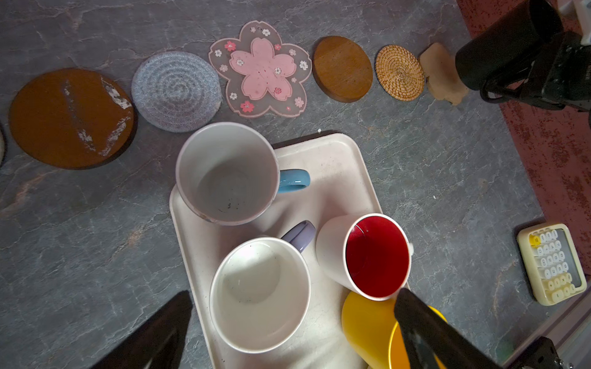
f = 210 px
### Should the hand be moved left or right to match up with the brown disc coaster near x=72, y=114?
left

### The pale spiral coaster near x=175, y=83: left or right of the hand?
left

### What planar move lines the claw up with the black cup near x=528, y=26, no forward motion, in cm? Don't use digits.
thirty-two centimetres right, fourteen centimetres up

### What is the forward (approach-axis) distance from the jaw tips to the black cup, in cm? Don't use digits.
twenty-seven centimetres

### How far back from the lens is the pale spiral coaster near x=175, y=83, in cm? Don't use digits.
twenty-seven centimetres

